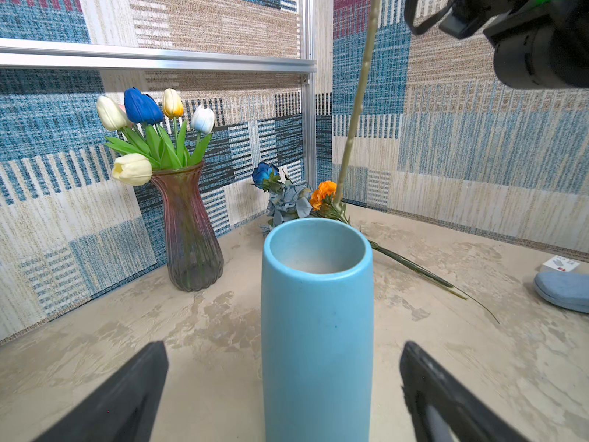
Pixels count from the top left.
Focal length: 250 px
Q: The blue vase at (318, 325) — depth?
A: 14.1 cm
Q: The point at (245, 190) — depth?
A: 71.8 cm
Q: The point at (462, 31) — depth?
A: 19.2 cm
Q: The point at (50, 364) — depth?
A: 33.5 cm
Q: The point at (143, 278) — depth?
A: 49.7 cm
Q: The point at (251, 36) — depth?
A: 60.8 cm
